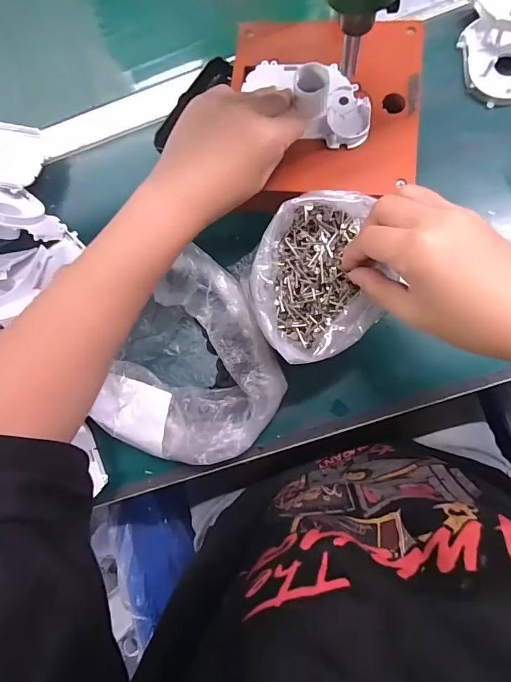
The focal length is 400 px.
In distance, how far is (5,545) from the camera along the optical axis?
19.0 cm

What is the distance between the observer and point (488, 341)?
0.681 feet

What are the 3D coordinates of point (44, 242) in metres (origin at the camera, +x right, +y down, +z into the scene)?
(-0.203, -0.096, 0.380)

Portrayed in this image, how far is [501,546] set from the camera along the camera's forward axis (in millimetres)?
213

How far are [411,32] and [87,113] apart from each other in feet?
1.042

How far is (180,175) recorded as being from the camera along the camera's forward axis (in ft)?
0.797

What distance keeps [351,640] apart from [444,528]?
86mm

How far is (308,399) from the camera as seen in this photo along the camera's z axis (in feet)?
1.160

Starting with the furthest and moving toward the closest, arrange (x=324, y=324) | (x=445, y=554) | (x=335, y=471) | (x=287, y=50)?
1. (x=335, y=471)
2. (x=287, y=50)
3. (x=324, y=324)
4. (x=445, y=554)

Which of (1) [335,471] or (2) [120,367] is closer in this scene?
(2) [120,367]

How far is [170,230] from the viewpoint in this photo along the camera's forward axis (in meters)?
0.239

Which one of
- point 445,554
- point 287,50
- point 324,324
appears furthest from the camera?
point 287,50

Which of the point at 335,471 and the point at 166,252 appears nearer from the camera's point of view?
the point at 166,252

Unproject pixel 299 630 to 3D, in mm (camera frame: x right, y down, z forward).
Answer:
(21, 134, 195)

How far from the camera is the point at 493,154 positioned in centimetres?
35.5

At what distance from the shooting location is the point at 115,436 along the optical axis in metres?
0.360

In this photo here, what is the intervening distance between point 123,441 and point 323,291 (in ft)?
0.729

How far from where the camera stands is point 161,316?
0.380 metres

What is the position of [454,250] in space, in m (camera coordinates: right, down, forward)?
(0.098, -0.045, 0.197)

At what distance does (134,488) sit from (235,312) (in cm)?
18.3

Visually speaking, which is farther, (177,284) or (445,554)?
(177,284)

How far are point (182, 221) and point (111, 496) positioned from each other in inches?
10.11
